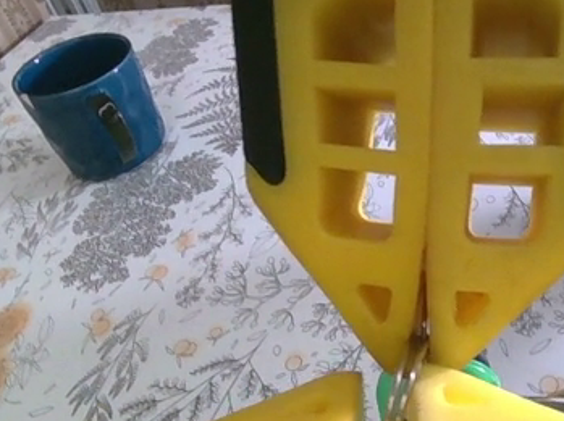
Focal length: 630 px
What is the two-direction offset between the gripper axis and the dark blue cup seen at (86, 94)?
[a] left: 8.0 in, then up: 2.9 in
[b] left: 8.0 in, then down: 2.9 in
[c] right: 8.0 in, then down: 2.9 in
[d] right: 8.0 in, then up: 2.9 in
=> [b] left: 8.0 in, then down: 2.9 in
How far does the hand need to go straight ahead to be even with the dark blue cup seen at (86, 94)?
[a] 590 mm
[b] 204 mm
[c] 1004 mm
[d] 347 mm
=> [d] 347 mm
